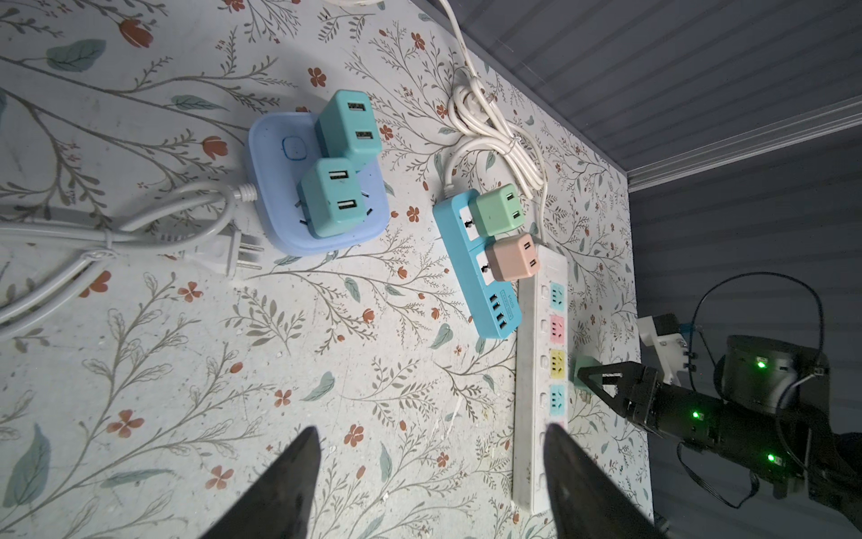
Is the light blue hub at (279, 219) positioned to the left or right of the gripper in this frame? left
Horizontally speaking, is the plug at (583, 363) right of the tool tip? yes
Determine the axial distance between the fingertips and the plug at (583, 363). 29.1 centimetres
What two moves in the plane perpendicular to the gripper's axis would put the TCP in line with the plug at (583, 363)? right 23.7 centimetres, down 24.1 centimetres
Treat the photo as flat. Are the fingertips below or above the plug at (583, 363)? below
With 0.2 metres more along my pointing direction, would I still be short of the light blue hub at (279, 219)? no
